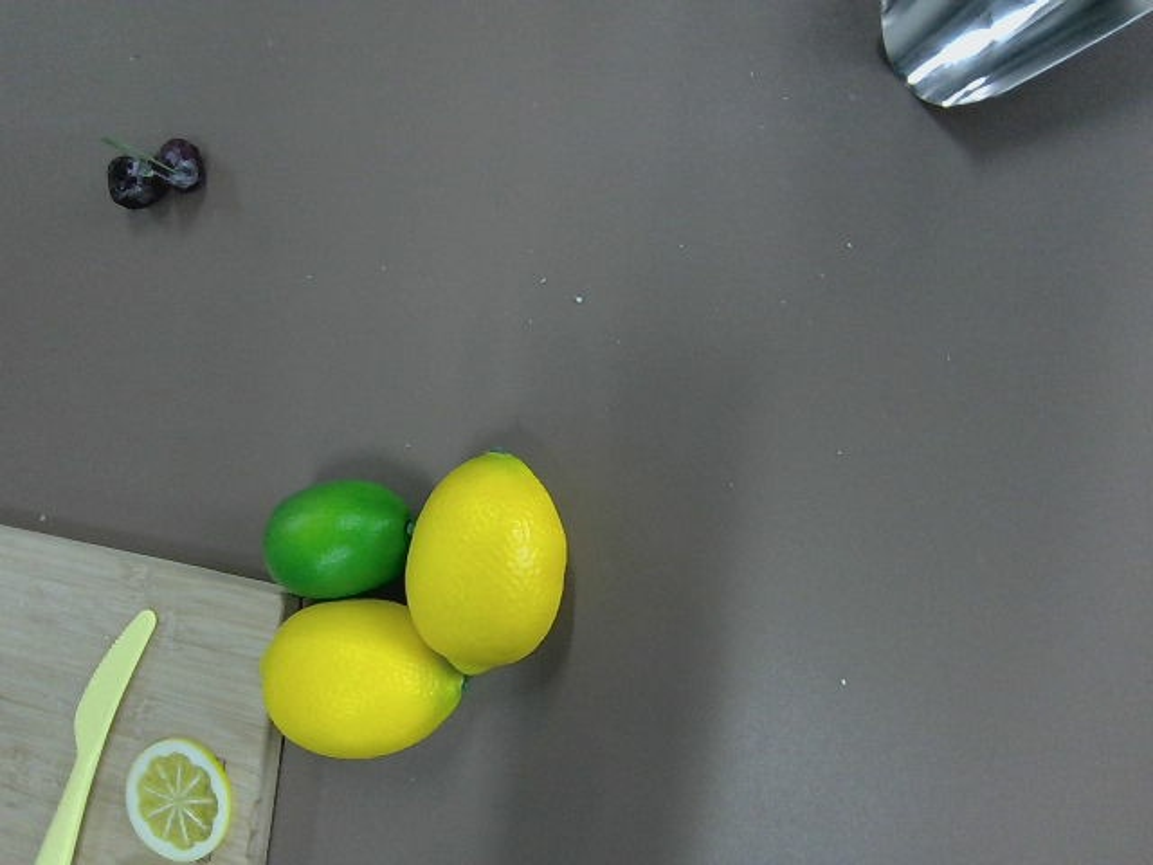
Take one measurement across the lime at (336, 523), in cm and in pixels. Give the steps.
True size ≈ 5.1 cm
Endpoints: (336, 482), (336, 597)
Apparent size = 597 - 482 = 115 px
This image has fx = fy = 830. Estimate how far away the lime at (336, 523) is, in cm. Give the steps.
Distance from the camera = focal length × true size / apparent size = 830 × 5.1 / 115 = 36.8 cm
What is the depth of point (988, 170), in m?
0.337
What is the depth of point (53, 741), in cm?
43.0
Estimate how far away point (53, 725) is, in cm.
43.1
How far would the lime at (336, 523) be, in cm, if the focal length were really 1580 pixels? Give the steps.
Distance from the camera = focal length × true size / apparent size = 1580 × 5.1 / 115 = 70.1 cm
